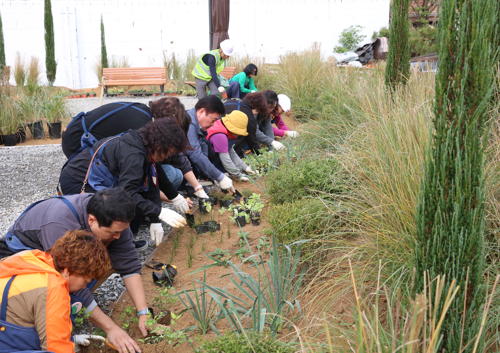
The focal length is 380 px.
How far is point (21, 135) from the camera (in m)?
7.01
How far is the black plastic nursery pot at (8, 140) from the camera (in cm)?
680.5
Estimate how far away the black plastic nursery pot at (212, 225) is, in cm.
339.6
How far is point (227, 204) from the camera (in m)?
3.93
